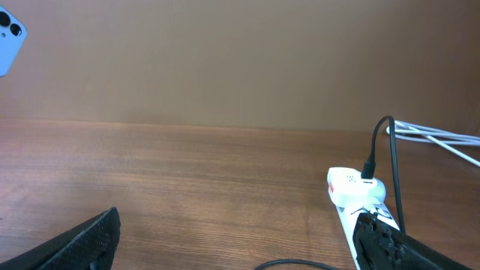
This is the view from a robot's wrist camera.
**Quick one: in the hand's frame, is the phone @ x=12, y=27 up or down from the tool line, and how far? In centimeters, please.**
6.8 cm up

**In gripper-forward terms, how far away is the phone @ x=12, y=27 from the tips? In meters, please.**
0.183 m

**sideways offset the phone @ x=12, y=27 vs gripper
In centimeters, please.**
22.0 cm to the left

